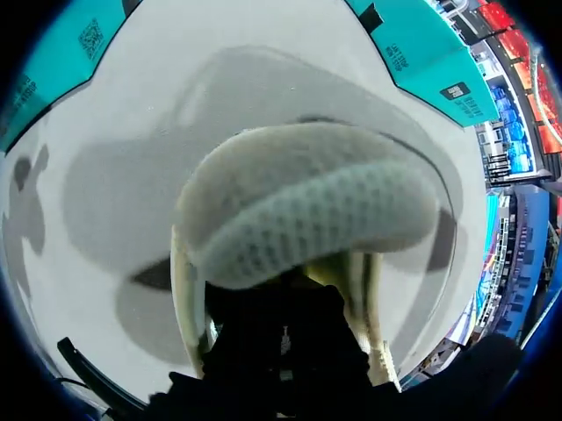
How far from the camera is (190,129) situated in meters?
0.12

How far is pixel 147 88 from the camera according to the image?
0.355 feet

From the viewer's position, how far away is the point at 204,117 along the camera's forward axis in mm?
125

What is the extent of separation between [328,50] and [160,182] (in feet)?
0.76

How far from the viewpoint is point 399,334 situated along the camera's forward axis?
0.19 meters

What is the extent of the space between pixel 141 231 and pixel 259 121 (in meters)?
0.13

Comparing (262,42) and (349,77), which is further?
(349,77)

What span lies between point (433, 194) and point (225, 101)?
284 mm

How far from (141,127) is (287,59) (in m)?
0.15

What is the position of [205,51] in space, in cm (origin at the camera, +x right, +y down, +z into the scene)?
(-7.7, -14.7, 12.4)

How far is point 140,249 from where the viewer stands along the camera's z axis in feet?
0.35

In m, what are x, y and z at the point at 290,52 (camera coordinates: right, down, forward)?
(0.005, -0.160, 0.151)

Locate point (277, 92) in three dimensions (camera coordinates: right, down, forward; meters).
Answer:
(-0.006, -0.097, 0.145)

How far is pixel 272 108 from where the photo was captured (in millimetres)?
143

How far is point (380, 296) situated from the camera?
0.562 ft

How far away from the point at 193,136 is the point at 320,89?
0.13m

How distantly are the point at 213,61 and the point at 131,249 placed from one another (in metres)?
0.18

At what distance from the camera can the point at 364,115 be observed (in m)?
0.17

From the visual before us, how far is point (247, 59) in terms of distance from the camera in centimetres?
13.7

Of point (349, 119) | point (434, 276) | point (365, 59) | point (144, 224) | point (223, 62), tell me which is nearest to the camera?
point (144, 224)

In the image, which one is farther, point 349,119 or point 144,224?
point 349,119

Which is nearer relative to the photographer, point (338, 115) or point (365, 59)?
point (338, 115)

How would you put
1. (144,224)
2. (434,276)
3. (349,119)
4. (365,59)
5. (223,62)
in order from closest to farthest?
(144,224), (223,62), (349,119), (365,59), (434,276)
